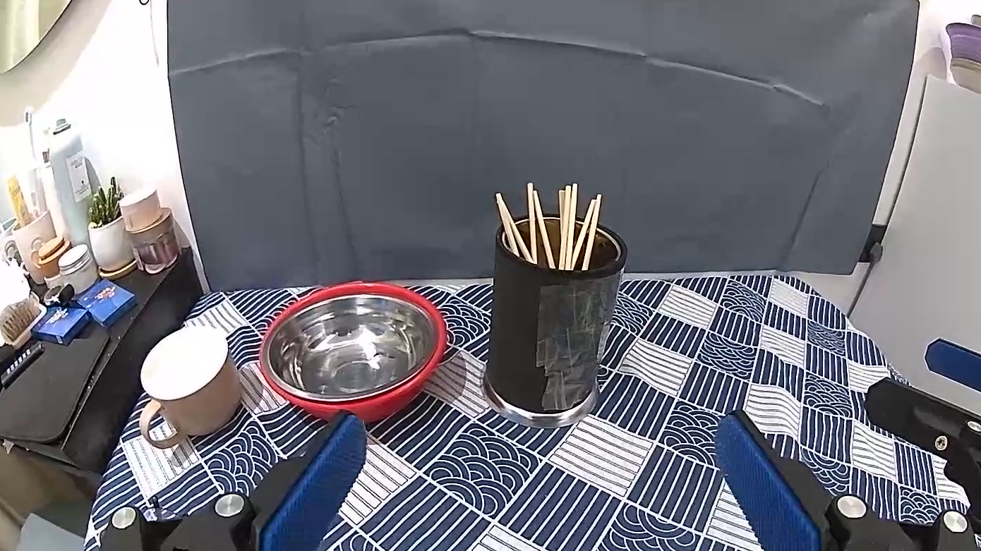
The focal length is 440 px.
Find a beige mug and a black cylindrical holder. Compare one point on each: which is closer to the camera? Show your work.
Beige mug: pixel (188, 375), depth ~ 28.1 cm
Black cylindrical holder: pixel (549, 321), depth ~ 32.7 cm
Comparison: 28.1 < 32.7
Closer: beige mug
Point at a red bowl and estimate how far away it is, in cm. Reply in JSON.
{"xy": [372, 407], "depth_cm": 31.7}
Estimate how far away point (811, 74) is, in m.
0.497
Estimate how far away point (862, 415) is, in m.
0.411
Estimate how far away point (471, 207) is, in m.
0.521
